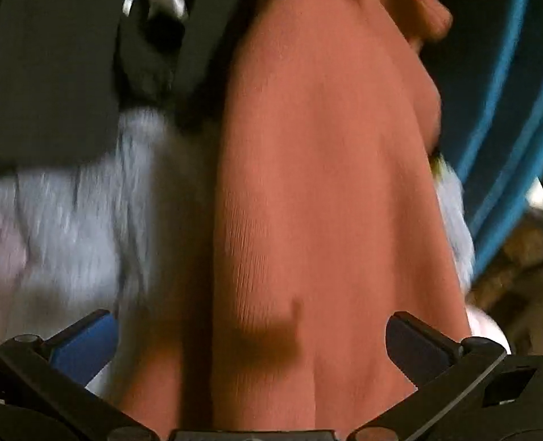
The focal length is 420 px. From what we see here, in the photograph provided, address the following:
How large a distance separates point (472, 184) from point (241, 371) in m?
0.34

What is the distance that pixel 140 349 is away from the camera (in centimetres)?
20.0

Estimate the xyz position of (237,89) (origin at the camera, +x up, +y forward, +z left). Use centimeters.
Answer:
(4.9, 15.4, 1.2)

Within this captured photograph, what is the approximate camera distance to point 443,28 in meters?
0.28

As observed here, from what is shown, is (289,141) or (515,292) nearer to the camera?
(289,141)

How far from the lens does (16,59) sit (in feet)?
0.62

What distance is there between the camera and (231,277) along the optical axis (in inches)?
5.72

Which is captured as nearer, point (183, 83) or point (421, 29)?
point (183, 83)

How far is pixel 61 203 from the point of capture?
223 mm

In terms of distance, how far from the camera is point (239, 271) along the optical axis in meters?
0.14

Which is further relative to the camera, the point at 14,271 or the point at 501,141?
the point at 501,141

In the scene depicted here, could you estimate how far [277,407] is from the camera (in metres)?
0.14

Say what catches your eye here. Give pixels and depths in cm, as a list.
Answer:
- rust-orange garment [324, 190]: 17.6 cm
- teal curtain [529, 25]: 26.2 cm

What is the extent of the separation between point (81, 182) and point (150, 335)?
0.10m

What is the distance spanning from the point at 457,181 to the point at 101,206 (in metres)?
0.26

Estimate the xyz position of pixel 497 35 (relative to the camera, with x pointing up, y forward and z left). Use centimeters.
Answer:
(14.2, 27.4, -17.8)

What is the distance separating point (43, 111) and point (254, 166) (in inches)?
4.73

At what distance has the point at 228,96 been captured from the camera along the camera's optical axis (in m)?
0.16
